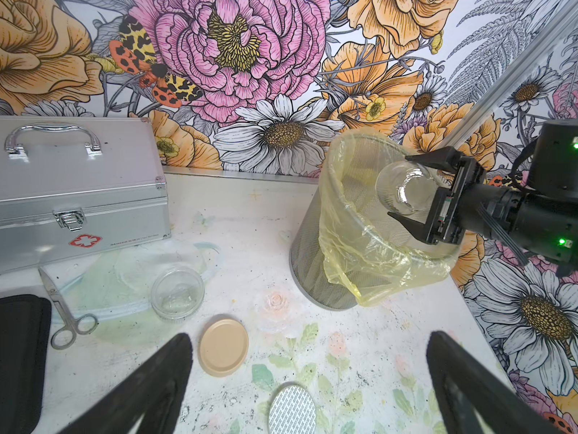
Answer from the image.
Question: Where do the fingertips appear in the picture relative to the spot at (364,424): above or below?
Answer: Above.

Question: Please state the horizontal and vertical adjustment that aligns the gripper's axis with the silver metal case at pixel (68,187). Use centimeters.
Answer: 33.4 centimeters left and 3.6 centimeters down.

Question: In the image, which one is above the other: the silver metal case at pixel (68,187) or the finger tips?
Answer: The silver metal case at pixel (68,187).

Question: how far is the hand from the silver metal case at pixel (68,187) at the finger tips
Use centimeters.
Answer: Roughly 41.6 centimeters.

